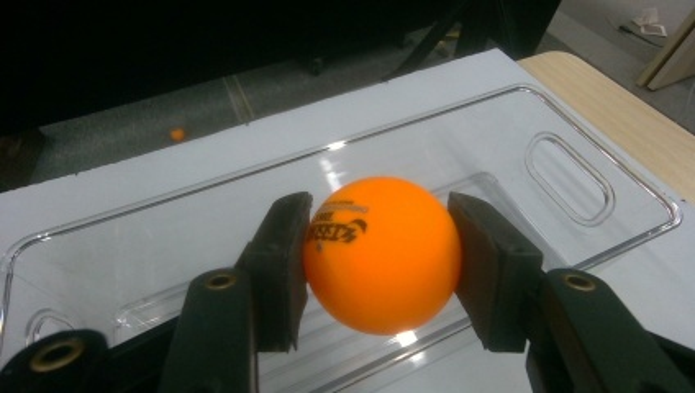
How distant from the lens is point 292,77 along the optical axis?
4.557ft

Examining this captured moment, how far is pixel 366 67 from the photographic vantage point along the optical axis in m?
1.435

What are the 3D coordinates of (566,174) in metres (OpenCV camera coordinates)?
(0.157, -0.016, 0.254)

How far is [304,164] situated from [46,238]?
0.361 ft

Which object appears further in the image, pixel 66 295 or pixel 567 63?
pixel 567 63

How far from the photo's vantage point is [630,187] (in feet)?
0.539

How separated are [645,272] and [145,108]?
1445 mm

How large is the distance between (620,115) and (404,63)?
3.872 ft

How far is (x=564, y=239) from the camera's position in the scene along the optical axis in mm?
222

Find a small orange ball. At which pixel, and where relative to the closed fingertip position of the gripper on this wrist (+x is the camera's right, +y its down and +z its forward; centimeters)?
(176, 131), offset (-59.5, -22.9, 110.8)

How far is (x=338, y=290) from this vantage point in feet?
0.231

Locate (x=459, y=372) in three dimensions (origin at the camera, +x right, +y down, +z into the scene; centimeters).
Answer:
(5.7, 8.9, 18.0)

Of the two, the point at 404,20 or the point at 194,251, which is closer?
the point at 194,251

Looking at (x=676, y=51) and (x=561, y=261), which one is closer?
(x=561, y=261)

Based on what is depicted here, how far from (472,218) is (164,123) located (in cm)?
136.1

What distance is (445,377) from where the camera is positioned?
178 millimetres

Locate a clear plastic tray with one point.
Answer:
(500,123)

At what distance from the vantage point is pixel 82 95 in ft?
3.624

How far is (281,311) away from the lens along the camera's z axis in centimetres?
6.9
